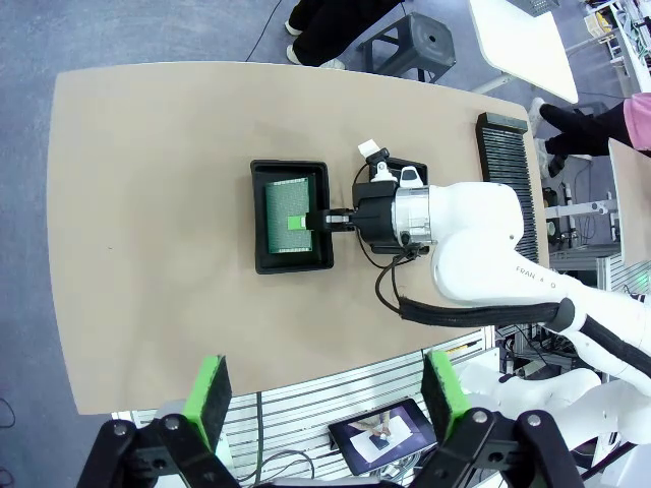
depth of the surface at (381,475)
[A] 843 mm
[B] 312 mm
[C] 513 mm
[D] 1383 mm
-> A
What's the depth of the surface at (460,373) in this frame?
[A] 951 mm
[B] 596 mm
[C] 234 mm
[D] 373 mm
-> A
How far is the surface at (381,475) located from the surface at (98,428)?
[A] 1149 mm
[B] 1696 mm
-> A
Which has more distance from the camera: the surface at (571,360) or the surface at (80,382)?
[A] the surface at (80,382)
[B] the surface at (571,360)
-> B
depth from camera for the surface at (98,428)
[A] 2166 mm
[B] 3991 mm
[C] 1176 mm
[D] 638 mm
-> C
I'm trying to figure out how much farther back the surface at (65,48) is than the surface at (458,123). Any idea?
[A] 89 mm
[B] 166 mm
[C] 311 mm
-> C
